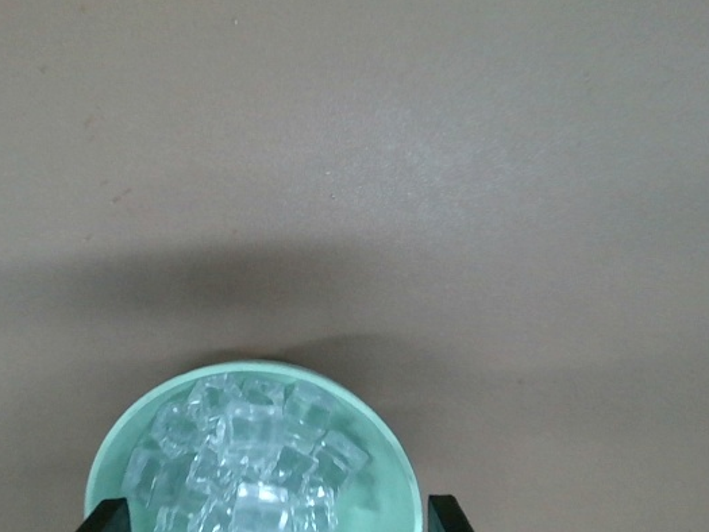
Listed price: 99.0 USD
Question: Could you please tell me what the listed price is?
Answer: 99.0 USD

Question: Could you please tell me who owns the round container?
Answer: Can't tell from the photo.

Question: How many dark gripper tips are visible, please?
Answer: Two.

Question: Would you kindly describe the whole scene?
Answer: A round, pale green container holding clear, ice-like cubes sits at the bottom edge of the view, on a plain greyish-brown surface. Two dark gripper tips show at the bottom, one on each side of the container. The rest of the surface is mostly empty, with soft shadows and a few small specks.

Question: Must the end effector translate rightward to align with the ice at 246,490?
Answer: No.

